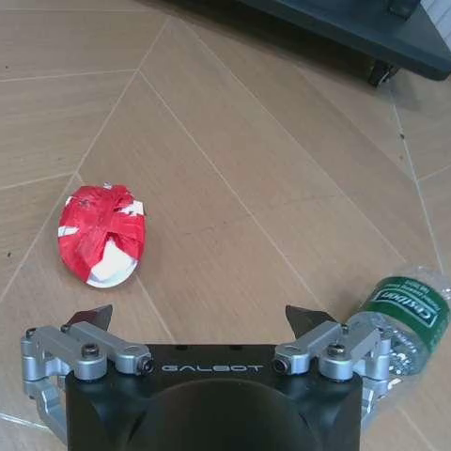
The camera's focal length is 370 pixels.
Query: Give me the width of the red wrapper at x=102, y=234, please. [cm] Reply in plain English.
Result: My estimate is 6.3 cm.
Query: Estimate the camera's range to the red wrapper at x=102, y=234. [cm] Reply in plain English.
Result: Close to 27.1 cm.
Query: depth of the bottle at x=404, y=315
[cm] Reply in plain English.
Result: Its depth is about 27.9 cm.
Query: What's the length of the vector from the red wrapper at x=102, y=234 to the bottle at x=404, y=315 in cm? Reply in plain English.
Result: Roughly 23.5 cm.
